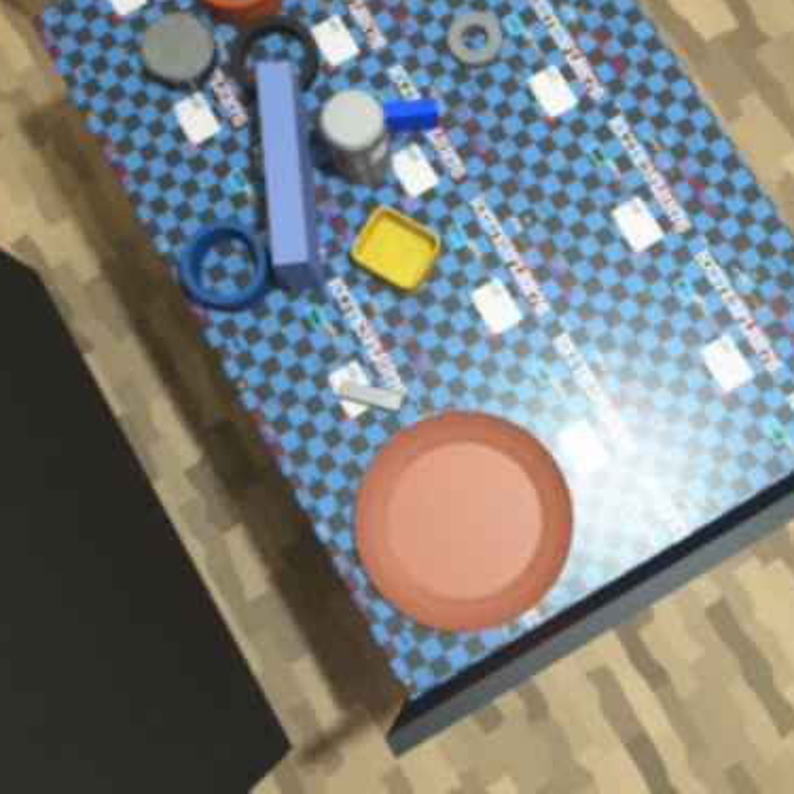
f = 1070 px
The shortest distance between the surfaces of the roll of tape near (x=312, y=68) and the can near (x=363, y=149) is 2.9 in.
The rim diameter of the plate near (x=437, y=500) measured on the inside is 9.2 in.
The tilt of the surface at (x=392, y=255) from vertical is 90 deg.
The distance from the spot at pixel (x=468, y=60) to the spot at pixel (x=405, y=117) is 4.2 in.
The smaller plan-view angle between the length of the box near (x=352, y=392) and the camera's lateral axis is 15 deg.
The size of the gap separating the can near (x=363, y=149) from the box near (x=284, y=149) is 1.1 in.
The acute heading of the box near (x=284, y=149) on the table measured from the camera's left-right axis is 84 deg.
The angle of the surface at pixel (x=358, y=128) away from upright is 89 deg.
